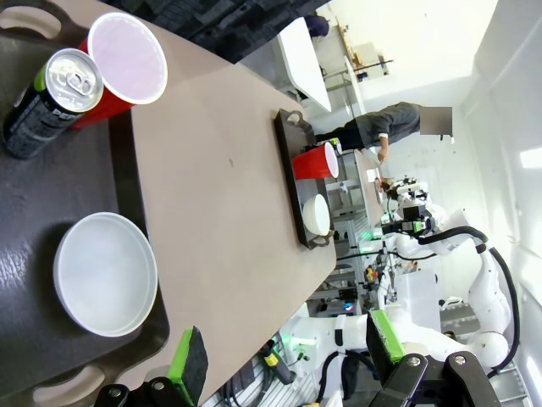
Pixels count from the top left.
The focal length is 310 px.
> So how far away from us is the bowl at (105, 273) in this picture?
Roughly 11.6 in
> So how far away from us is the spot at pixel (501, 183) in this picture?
Roughly 120.9 in
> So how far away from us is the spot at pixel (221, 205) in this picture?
Roughly 21.3 in
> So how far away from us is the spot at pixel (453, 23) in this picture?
Roughly 108.8 in
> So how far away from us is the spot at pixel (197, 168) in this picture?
Roughly 19.7 in
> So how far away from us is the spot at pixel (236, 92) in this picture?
Roughly 26.2 in
